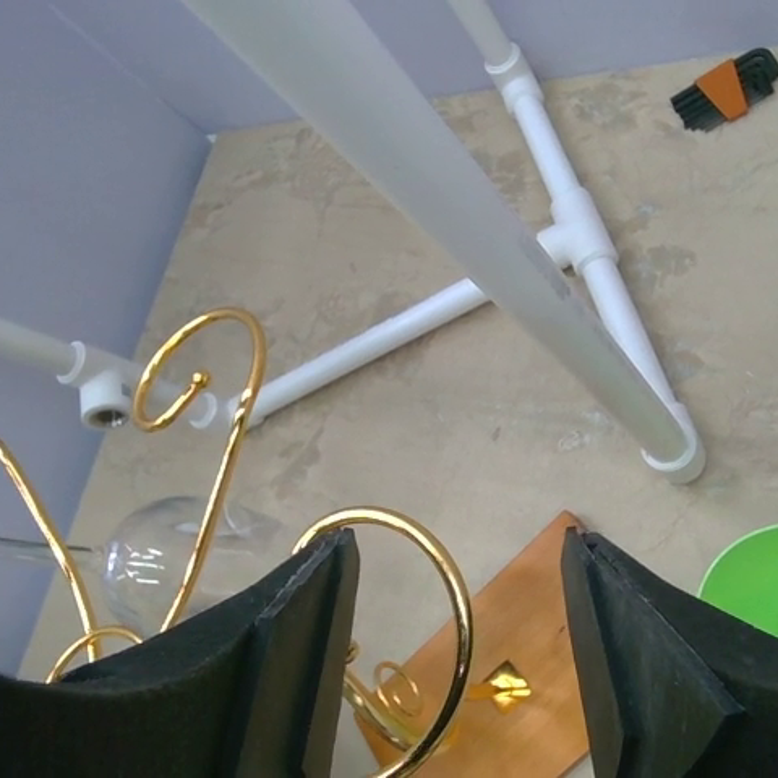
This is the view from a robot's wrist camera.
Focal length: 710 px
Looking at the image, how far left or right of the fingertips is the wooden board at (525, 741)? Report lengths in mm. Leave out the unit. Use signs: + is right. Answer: 37
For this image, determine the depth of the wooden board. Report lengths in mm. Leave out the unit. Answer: 436
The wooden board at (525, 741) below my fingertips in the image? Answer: yes
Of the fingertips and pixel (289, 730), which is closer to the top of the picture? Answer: the fingertips
